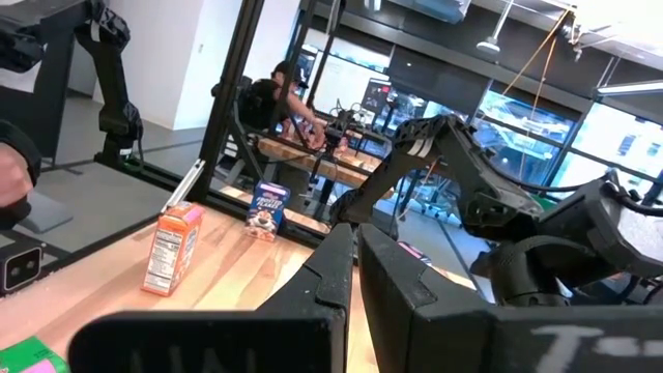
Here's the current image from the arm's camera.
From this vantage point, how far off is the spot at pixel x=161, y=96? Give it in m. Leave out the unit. 4.29
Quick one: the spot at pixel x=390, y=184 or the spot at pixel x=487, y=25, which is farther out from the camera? spot at pixel x=487, y=25
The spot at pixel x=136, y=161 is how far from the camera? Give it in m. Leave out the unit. 0.87
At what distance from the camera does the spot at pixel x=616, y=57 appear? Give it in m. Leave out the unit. 4.11
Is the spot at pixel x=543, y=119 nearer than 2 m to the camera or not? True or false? False
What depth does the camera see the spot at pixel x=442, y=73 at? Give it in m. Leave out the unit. 4.53
